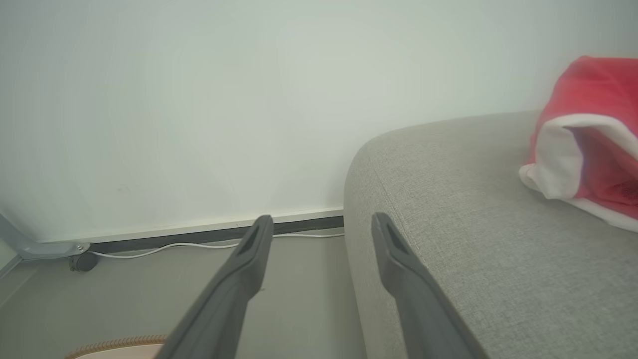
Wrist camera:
Between pixel (584, 272) and pixel (293, 228), the more distant from the lens is pixel (293, 228).
Compared with pixel (113, 155), pixel (105, 246) is farther from the lens by 16.1 centimeters.
From the viewpoint of this photo, pixel (475, 146) is 29.9 centimeters away.
